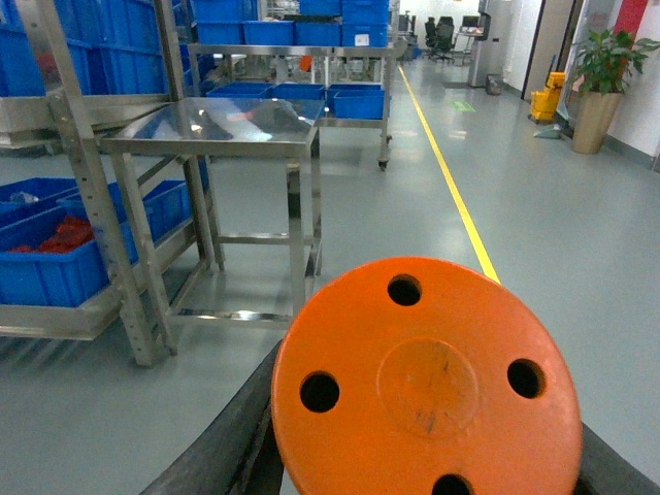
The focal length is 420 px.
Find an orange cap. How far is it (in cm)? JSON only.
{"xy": [429, 388], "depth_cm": 6.5}
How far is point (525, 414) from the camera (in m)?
0.064
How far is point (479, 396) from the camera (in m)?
0.064
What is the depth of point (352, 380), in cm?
6.5
